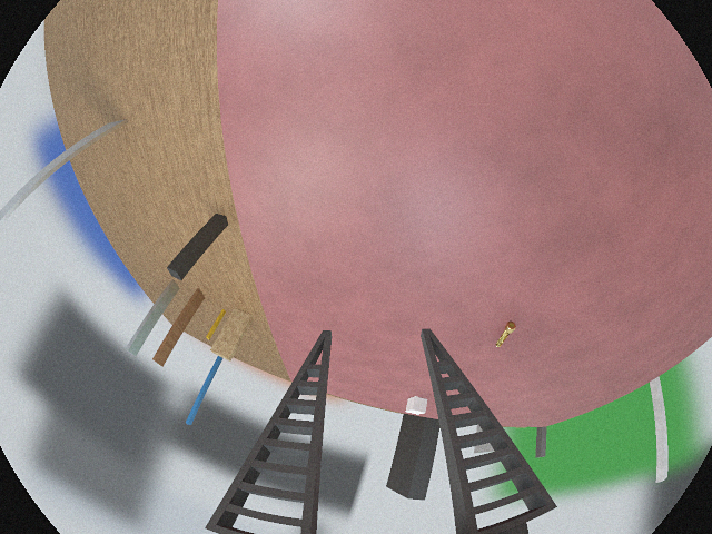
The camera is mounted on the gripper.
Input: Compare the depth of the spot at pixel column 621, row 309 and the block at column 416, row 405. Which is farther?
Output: Probably the block at column 416, row 405.
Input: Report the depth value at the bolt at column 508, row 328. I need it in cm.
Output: Depth: 24.0 cm.
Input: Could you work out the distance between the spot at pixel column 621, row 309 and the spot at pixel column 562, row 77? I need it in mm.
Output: approx 284 mm
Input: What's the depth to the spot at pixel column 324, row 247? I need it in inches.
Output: Depth: 9.5 in.
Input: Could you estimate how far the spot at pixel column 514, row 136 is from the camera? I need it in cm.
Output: It's 12.0 cm away.
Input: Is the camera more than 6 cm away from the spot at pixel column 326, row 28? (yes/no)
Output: yes
